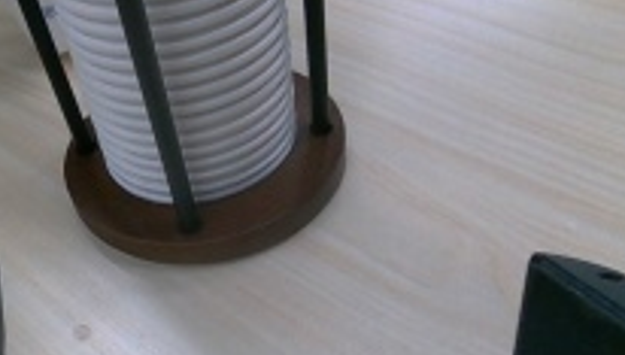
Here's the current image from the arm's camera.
### Between the spot at pixel (65,168) and the spot at pixel (341,71), how far is it? [centimeters] A rough figure will do. Answer in JSON.
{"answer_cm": 12}

### Which one's further back, the spot at pixel (344,344) or the spot at pixel (581,128)? Answer in JSON.
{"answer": "spot at pixel (581,128)"}

### How much distance separates the camera from the spot at pixel (405,232)? [centimeters] A rough figure will do. Answer in JSON.
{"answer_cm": 23}

### Which is the more faraway one, the spot at pixel (341,71) or the spot at pixel (65,168)? Answer in JSON.
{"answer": "spot at pixel (341,71)"}

### So is the spot at pixel (180,277) further from the camera than 10 cm, would you say? Answer in JSON.
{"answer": true}

### Tell me how far into the scene the spot at pixel (398,131) sits, measured from the camera. [centimeters] A rough figure will do. Answer in JSON.
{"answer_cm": 26}

### How far is the spot at pixel (405,232) located from the spot at pixel (581,128)? [centimeters] A rough figure will do. Answer in JSON.
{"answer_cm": 8}

